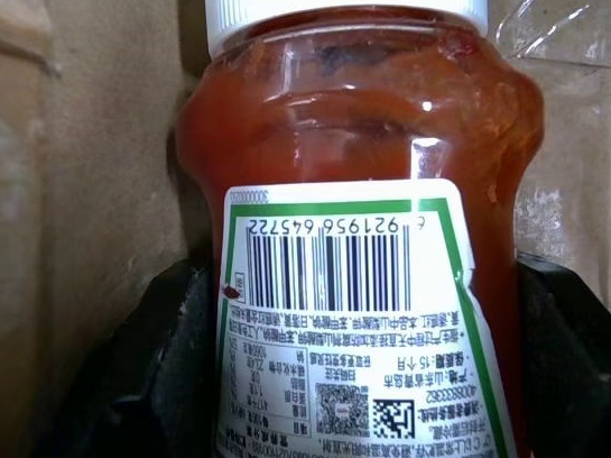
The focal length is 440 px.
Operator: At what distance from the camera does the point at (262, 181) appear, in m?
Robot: Around 0.068 meters.
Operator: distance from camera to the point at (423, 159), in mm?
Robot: Around 64 millimeters.
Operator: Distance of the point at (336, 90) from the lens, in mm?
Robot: Around 64 millimeters.
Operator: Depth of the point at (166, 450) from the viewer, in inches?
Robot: Around 2.5 inches.
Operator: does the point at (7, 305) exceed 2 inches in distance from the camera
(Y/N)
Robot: Y.
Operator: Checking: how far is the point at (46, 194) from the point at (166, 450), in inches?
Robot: Around 1.8 inches.
